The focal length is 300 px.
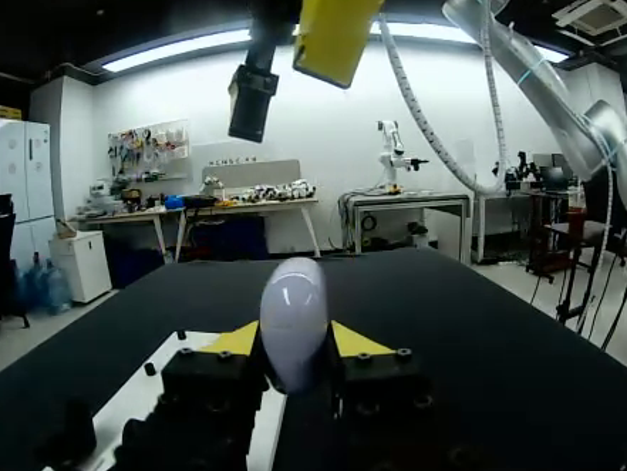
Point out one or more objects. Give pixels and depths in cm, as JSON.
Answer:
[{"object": "case", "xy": [293, 315], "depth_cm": 9.4}]

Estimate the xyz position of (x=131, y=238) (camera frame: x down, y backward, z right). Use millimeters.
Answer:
(67, -2982, -2070)

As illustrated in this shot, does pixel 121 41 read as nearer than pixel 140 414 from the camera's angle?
No

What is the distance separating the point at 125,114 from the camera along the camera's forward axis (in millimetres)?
2941

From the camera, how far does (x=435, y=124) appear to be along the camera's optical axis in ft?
9.770

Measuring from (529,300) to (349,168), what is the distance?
2141 mm

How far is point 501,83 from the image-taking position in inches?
113.62

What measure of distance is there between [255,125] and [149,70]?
12.679ft

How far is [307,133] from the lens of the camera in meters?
3.003

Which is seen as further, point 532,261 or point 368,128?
point 368,128

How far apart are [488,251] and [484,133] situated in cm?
137.7

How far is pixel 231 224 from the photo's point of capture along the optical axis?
2812mm

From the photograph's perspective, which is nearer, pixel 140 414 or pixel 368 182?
pixel 140 414

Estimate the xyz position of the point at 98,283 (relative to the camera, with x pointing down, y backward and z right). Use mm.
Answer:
(499, -2270, -1996)

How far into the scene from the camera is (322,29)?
75mm

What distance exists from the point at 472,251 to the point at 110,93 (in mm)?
4825

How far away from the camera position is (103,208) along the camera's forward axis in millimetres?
2699

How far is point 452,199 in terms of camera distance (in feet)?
7.592
